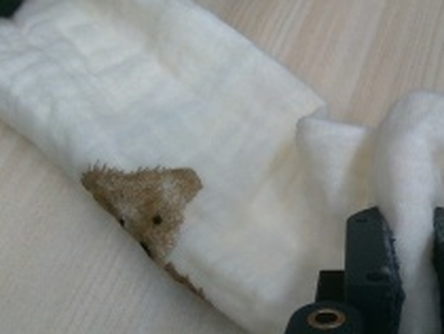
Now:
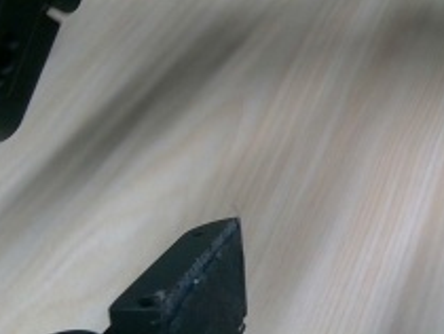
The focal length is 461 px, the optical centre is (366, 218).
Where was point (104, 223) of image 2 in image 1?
out of view
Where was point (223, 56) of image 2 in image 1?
out of view
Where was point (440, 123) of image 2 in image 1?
out of view
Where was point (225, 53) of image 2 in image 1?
out of view
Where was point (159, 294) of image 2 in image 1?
on the gripper
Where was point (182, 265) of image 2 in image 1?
on the gripper
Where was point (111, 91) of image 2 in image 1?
out of view
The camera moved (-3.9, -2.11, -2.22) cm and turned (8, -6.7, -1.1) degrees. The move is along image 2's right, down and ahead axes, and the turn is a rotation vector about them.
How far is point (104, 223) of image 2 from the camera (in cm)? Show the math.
Match in image 1: out of view, so can't triangulate
Estimated depth ≈ 18.3 cm
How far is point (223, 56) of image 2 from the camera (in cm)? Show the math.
Match in image 1: out of view, so can't triangulate
Estimated depth ≈ 23.9 cm
